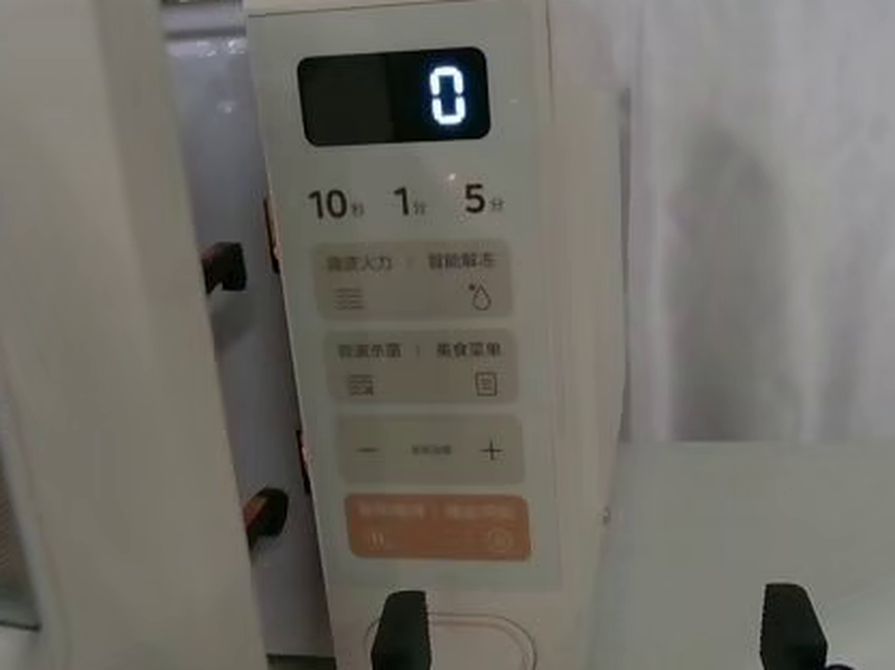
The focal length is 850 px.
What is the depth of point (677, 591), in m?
0.372
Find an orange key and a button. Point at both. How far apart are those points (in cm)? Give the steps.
Orange key: pixel (437, 525), depth ≈ 26.1 cm
Button: pixel (454, 649), depth ≈ 27.4 cm
Difference across the image ≈ 4.4 cm
Depth difference = 27.4 - 26.1 = 1.3 cm
Straight-line distance = √(difference across the image² + depth difference²) = √(4.4² + 1.3²) = 4.6 cm
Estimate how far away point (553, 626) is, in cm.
26.8
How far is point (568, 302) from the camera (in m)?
0.253
